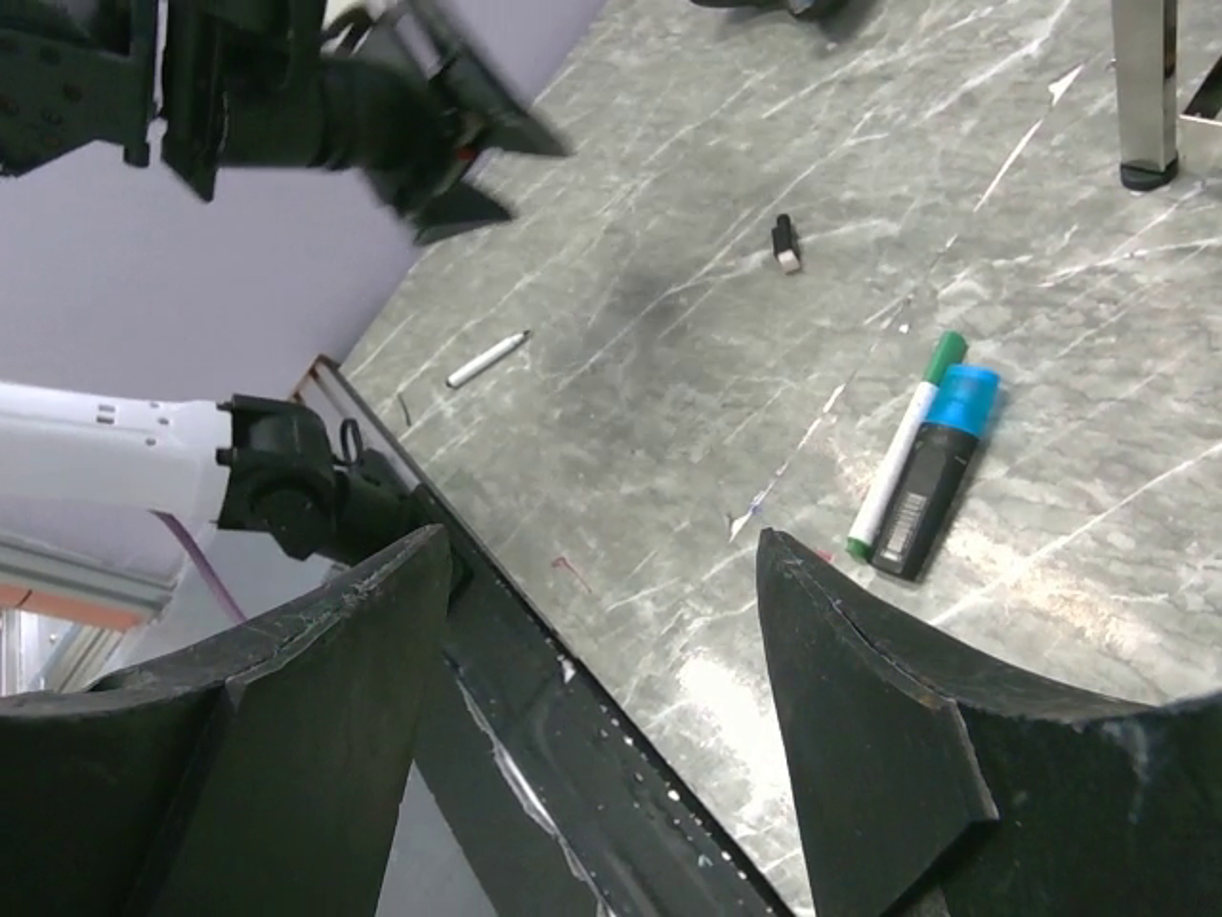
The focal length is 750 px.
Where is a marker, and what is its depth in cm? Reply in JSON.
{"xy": [951, 348], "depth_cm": 37.1}
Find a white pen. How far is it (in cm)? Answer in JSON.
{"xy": [499, 352], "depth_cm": 60.5}
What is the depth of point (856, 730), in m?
0.083
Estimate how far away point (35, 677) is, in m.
0.889
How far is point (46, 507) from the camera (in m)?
0.689
